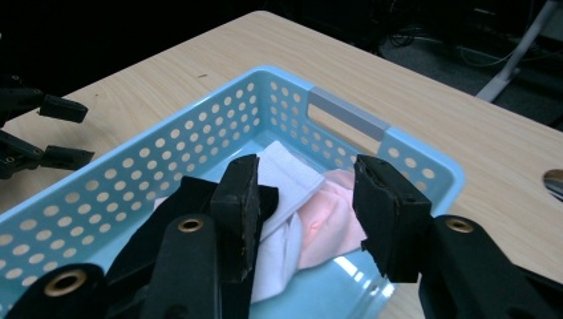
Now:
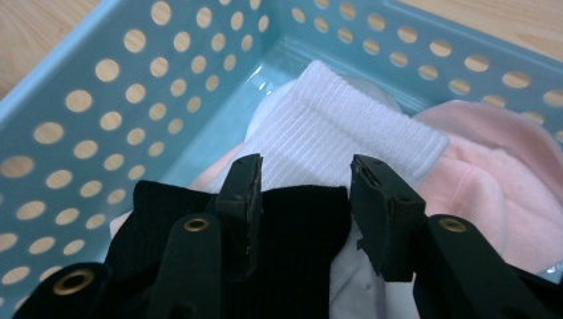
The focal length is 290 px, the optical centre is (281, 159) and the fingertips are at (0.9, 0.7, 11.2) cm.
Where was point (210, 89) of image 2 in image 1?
[223, 146]
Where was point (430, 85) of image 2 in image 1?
[328, 160]
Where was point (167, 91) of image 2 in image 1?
[206, 140]
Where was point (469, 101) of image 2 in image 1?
[343, 169]
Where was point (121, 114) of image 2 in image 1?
[185, 144]
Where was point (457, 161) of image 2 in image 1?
[333, 193]
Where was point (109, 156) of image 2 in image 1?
[172, 162]
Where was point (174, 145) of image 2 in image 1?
[199, 169]
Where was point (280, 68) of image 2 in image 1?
[260, 144]
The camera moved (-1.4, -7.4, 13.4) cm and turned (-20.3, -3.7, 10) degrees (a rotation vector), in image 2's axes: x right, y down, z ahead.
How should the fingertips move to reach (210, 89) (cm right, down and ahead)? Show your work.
In image 1: (223, 146)
Lens distortion: small
Without the rotation = (223, 146) rotated by (20.3, 3.7, -10) degrees = (228, 48)
Disparity in y = 48 - 89 = -41 px
Pixels from centre = 48 - 159 = -111 px
Depth = (focal length * move down - pixels from centre * move ahead) / disparity = (290 * (-7.4) - (-111) * 13.4) / (-41) = (-2146 - (-1487.4)) / (-41) = -658.6 / (-41) = 16.1 cm
Right of the camera = (x - centre x) * depth / focal length = (210 - 281) * 16.1 / 290 = -3.9 cm
Down from the camera = (y - centre y) * depth / focal length = (89 - 159) * 16.1 / 290 = -3.9 cm
From the fingertips = (right, down, depth) - fingertips = (-3.9, -3.9, 16.1) - (0.9, 0.7, 11.2) = (-4.8, -4.6, 4.9) cm
Is that point where the fingertips would close? no
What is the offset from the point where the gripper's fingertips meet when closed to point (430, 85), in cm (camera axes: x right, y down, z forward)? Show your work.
In image 1: (328, 160)
Lens distortion: small
Without the rotation = (328, 160) rotated by (20.3, 3.7, -10) degrees = (341, 42)
Disparity in x = 341 - 430 = -89 px
Pixels from centre = 341 - 281 = 60 px
Depth = (focal length * move right - pixels from centre * move ahead) / disparity = (290 * (-1.4) - 60 * 13.4) / (-89) = (-406 - 804) / (-89) = -1210 / (-89) = 13.6 cm
Right of the camera = (x - centre x) * depth / focal length = (430 - 281) * 13.6 / 290 = 7.0 cm
Down from the camera = (y - centre y) * depth / focal length = (85 - 159) * 13.6 / 290 = -3.5 cm
From the fingertips = (right, down, depth) - fingertips = (7.0, -3.5, 13.6) - (0.9, 0.7, 11.2) = (6.1, -4.2, 2.4) cm
Is that point where the fingertips would close? no
